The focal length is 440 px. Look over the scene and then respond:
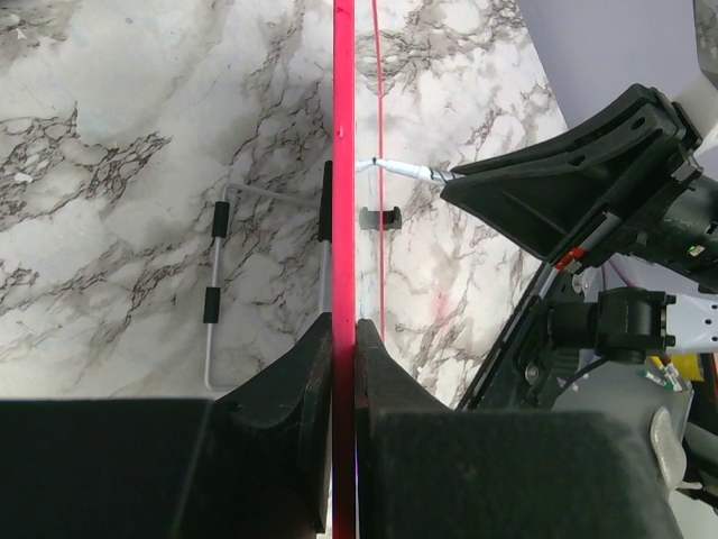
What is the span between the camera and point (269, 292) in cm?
35.0

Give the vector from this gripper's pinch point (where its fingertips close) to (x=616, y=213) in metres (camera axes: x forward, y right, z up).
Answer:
(0.095, 0.149, 0.053)

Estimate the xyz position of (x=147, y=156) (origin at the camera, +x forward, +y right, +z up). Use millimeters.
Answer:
(299, -147, 81)

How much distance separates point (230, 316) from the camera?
0.329 meters

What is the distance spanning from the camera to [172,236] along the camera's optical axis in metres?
0.306

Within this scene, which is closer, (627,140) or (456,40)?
(627,140)

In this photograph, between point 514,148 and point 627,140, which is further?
point 514,148

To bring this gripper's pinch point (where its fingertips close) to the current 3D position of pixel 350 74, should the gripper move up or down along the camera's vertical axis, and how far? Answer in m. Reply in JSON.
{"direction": "up", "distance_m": 0.076}

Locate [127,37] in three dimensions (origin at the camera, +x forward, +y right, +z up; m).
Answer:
(0.295, -0.159, 0.161)

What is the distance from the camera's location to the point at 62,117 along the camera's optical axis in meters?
0.269

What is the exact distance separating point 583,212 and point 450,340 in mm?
258

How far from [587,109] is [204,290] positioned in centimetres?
65.7

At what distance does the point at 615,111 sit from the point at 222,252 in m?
0.271

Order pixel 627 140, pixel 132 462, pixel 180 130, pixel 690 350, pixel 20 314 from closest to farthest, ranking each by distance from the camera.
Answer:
pixel 132 462
pixel 627 140
pixel 20 314
pixel 180 130
pixel 690 350

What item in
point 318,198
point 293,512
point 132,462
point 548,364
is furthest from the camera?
point 548,364

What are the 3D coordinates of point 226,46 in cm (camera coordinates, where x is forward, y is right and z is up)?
(33.9, -10.6, 17.8)

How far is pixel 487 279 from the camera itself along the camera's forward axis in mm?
535

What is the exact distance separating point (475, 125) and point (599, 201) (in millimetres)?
327

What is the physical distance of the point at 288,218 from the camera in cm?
36.6

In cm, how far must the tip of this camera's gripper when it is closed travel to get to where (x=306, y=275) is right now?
22.8

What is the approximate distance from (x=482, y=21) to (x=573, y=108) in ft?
0.767

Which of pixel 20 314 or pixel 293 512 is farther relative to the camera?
pixel 20 314

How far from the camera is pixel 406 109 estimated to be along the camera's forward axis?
0.464m

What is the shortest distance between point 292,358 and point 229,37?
0.327 m

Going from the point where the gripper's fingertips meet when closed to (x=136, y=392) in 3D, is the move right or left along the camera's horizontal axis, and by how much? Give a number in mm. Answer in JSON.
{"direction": "left", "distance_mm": 141}

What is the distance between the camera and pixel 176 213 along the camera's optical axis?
0.309 metres

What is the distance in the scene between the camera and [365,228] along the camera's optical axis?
1.367 feet
